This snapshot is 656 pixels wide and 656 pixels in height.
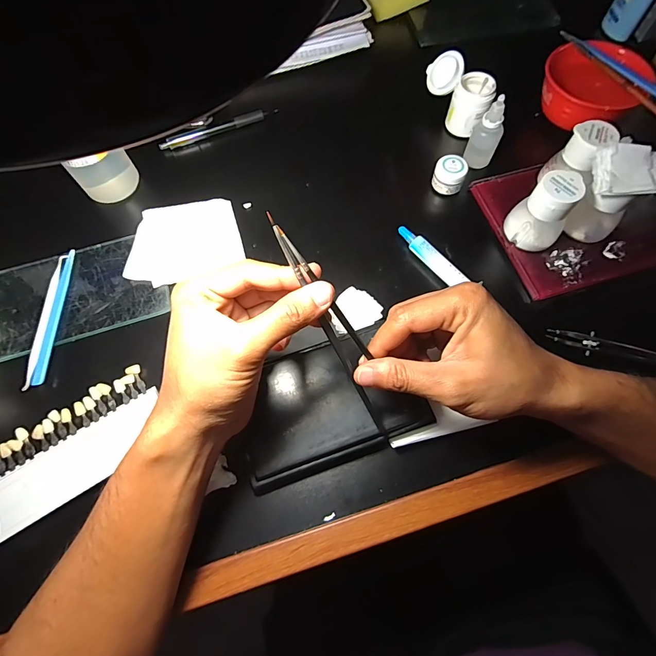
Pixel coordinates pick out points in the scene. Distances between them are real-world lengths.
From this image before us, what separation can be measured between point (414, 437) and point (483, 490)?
0.065m

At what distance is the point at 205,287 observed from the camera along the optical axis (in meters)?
0.225

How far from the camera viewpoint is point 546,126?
432 mm

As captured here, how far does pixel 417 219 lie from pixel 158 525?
0.378 meters

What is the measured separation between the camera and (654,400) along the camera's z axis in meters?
0.230

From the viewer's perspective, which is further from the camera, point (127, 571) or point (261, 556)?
point (261, 556)

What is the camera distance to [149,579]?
0.702ft

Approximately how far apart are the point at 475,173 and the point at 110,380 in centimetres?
43.8

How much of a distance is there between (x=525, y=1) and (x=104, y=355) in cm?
70.3

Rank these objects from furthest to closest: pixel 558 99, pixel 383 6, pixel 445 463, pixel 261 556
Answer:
pixel 383 6 > pixel 558 99 > pixel 445 463 > pixel 261 556

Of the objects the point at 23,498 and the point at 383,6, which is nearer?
the point at 23,498

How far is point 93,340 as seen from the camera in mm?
338

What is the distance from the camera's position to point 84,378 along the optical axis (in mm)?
324

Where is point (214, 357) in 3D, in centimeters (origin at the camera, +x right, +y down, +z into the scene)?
(-6.2, 1.6, 19.9)

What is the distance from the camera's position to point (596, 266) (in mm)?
348

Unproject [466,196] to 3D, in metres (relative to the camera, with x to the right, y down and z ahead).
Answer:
(0.157, -0.148, 0.408)

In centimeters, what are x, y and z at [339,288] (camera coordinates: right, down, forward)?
(1.1, -3.9, 35.5)

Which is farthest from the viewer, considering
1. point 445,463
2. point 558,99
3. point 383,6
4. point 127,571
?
point 383,6

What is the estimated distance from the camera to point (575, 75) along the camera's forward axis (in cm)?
42.5

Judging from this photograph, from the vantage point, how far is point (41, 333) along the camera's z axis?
0.338 m

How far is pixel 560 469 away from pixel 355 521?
16.7 cm

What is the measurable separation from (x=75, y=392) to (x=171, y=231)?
0.177 meters

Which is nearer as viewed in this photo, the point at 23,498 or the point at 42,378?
the point at 23,498
